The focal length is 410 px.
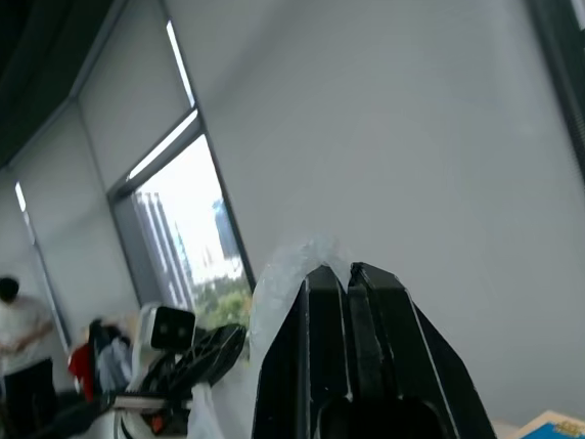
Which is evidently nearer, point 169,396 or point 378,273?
point 378,273

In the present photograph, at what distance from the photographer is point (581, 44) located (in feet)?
2.209

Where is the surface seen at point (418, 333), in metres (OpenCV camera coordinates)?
(0.021, 0.019, 0.068)

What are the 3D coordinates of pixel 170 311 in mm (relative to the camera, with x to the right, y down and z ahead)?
(-99, 75, 327)

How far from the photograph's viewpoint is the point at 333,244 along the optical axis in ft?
0.333

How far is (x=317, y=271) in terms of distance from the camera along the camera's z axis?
89mm

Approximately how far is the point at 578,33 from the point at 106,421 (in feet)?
2.842

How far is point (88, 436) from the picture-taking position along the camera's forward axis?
1.090 feet

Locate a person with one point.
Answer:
[4,341]

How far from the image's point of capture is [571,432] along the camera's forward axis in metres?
0.535

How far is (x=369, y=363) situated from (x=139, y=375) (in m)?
0.308

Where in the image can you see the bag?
(286, 274)

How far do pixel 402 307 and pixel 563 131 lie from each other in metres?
0.811

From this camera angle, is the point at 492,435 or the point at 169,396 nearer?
the point at 492,435

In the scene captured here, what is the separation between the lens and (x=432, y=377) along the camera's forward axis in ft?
0.201

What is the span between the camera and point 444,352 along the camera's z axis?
0.065m

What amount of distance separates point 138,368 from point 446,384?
1.034 ft

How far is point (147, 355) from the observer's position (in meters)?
0.317
